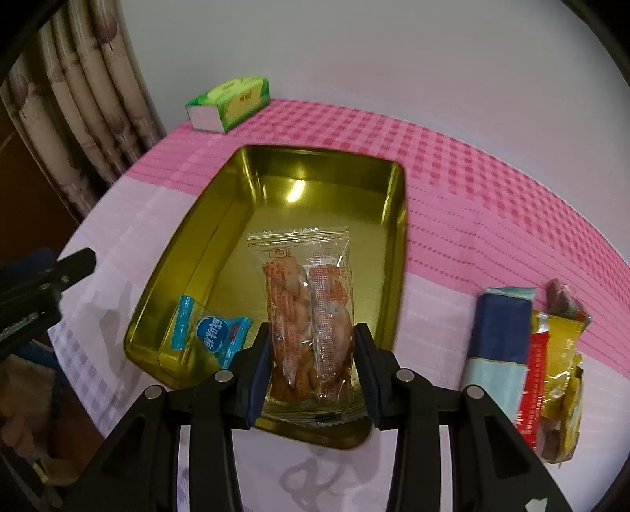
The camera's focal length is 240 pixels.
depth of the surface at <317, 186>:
25.6 cm
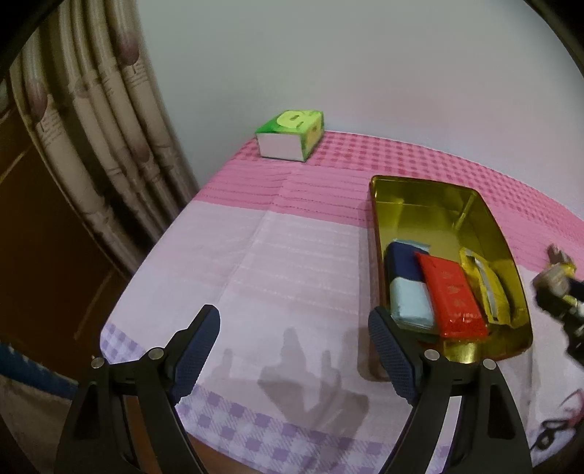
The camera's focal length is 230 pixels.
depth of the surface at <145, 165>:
58.6 cm
